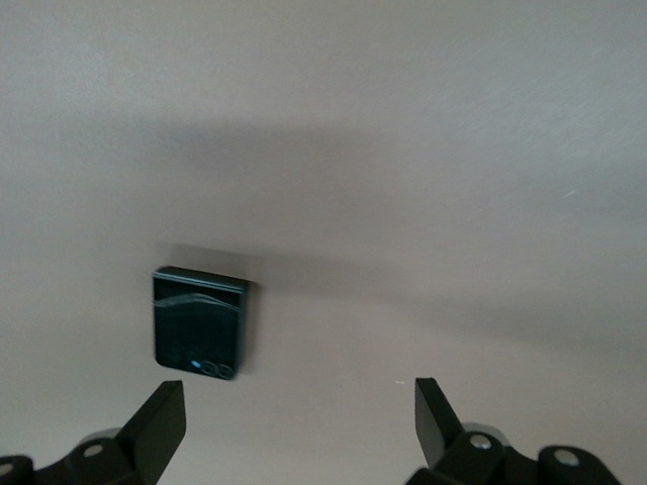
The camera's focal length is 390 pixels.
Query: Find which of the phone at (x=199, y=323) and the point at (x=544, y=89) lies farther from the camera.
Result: The phone at (x=199, y=323)
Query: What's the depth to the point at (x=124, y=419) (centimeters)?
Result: ~35.5 centimeters
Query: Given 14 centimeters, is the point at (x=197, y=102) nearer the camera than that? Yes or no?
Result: No
